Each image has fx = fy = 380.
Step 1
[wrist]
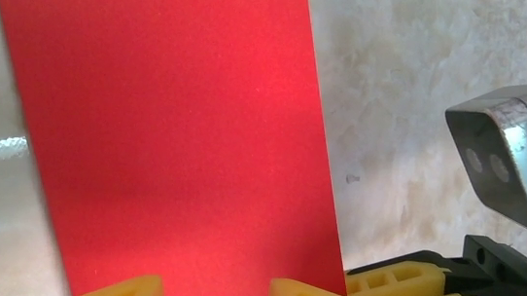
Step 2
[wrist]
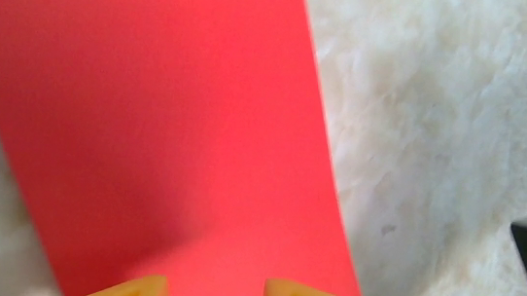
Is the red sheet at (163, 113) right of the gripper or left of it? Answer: left
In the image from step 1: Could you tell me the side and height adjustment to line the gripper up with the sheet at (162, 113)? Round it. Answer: left 0.02 m, up 0.03 m
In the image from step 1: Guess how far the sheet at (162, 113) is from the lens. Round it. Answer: 0.12 m
